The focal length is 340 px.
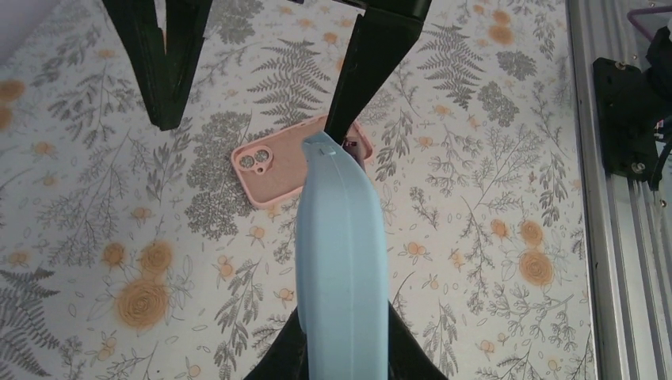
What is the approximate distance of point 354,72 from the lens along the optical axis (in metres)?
0.127

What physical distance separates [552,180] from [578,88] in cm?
17.5

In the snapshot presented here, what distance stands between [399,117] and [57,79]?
1.329ft

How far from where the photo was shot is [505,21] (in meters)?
0.539

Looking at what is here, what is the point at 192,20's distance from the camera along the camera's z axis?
16.7 cm

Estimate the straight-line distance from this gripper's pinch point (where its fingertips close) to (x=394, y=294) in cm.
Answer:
26.4

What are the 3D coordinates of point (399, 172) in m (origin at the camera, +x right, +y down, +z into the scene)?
(0.072, -0.019, 0.401)

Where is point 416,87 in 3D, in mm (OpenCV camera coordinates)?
(106, -136, 458)

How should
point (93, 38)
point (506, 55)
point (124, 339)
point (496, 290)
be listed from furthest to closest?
point (506, 55) > point (93, 38) > point (496, 290) > point (124, 339)

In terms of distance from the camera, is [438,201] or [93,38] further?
[93,38]

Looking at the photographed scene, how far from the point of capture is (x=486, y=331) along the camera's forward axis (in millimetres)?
341

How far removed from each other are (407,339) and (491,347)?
1.077 ft

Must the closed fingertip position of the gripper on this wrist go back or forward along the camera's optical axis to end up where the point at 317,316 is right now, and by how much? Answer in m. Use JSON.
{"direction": "back", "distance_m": 0.036}

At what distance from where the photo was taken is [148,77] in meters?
0.148

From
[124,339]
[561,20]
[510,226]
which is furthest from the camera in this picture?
[561,20]

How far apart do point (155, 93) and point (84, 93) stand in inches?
12.65

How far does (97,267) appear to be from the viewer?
0.317m

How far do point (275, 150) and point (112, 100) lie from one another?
19.7cm

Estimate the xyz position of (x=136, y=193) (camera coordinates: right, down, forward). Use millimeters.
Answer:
(-206, 5, 351)

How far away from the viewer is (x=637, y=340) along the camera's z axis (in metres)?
0.354

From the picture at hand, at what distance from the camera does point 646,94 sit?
16.77 inches

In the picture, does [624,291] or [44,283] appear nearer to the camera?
[44,283]

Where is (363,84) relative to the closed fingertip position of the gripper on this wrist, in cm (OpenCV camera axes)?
(0.8, -7.4, 3.5)

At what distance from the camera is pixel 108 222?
0.335m

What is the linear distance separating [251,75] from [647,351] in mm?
534

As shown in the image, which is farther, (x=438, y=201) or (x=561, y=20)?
(x=561, y=20)

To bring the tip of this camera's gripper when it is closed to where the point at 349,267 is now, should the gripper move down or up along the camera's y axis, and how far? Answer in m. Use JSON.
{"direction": "up", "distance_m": 0.021}
